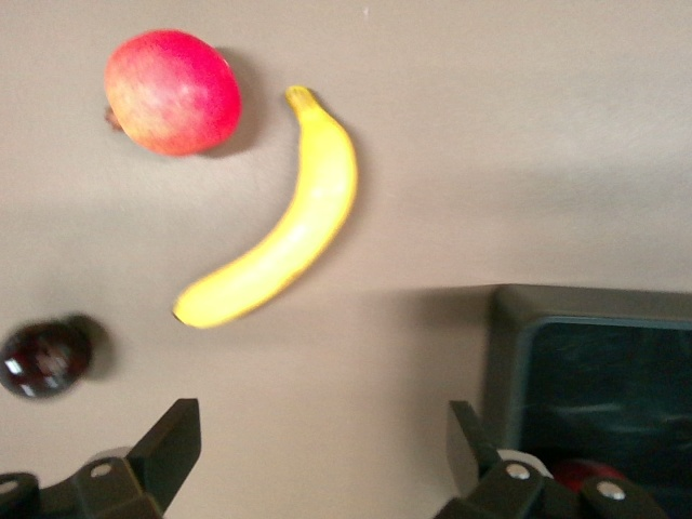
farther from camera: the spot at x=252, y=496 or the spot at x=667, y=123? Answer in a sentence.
Depth comparison of the spot at x=252, y=496 and the spot at x=667, y=123: the farther is the spot at x=252, y=496.

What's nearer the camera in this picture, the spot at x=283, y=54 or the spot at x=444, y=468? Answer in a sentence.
Measured from the camera, the closer of the spot at x=283, y=54 and the spot at x=444, y=468 is the spot at x=283, y=54.

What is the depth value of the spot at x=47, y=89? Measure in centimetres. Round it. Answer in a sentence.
The spot at x=47, y=89 sits 31 cm from the camera.

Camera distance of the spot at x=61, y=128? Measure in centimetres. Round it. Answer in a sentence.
In camera coordinates, the spot at x=61, y=128 has a depth of 32 cm.

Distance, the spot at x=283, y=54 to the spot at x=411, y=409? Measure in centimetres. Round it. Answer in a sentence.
The spot at x=411, y=409 lies at a distance from the spot at x=283, y=54 of about 28 cm.

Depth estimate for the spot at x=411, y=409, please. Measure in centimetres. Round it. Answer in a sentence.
The estimated depth of the spot at x=411, y=409 from the camera is 33 cm.

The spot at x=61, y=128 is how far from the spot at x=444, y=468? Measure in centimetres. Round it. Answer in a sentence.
Taking depth into account, the spot at x=444, y=468 and the spot at x=61, y=128 are 41 cm apart.

